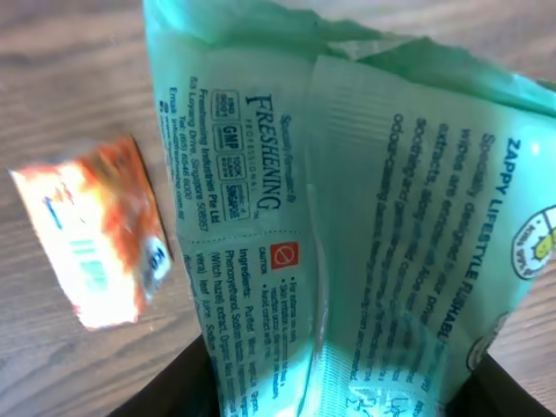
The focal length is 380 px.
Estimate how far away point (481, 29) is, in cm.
17.0
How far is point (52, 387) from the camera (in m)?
0.246
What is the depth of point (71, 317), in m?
0.225
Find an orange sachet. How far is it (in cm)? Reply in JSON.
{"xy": [99, 232], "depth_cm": 14.8}
